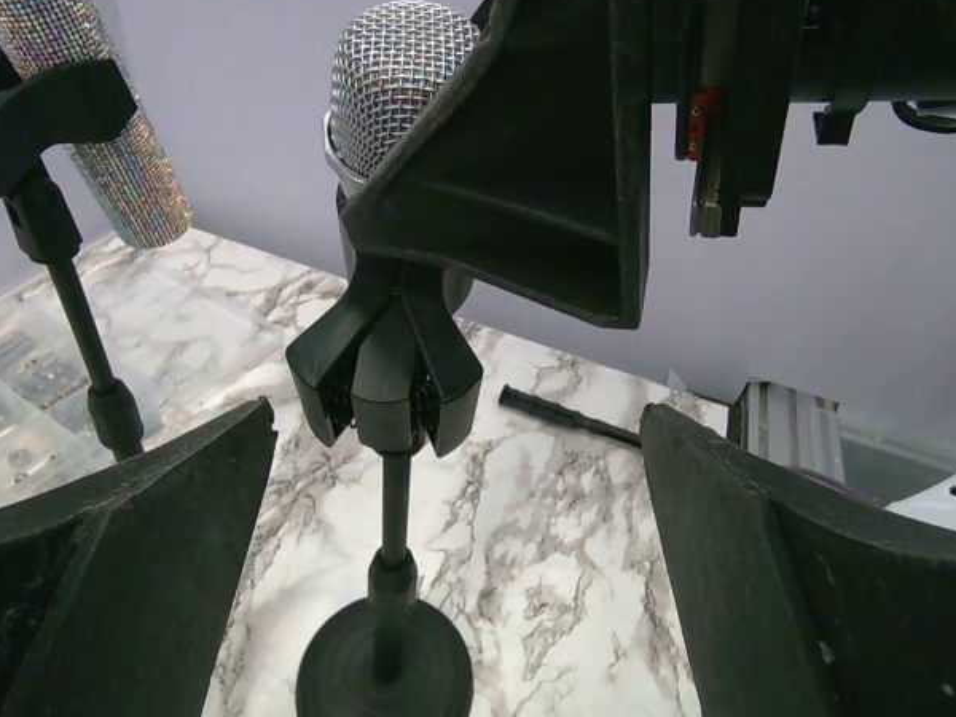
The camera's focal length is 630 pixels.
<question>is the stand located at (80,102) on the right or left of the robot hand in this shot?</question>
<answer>Left</answer>
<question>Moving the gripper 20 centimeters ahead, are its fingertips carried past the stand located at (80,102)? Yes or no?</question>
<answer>Yes</answer>
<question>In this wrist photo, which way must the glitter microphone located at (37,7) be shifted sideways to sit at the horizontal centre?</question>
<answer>Right</answer>
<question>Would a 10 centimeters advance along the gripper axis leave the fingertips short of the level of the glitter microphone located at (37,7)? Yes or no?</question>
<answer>Yes</answer>
